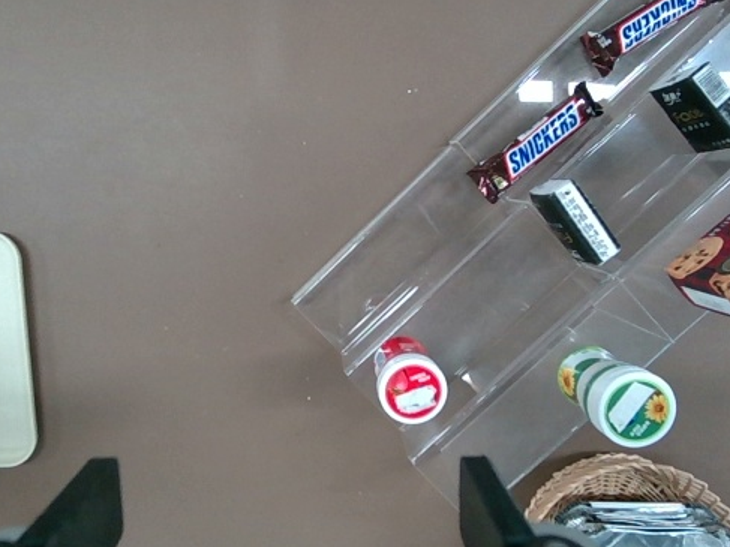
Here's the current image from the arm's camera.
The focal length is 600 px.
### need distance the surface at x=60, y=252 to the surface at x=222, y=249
16.9 centimetres

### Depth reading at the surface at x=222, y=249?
61.2 centimetres

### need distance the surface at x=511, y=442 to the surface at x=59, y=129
54.6 centimetres

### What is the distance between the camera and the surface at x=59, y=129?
59.1 centimetres

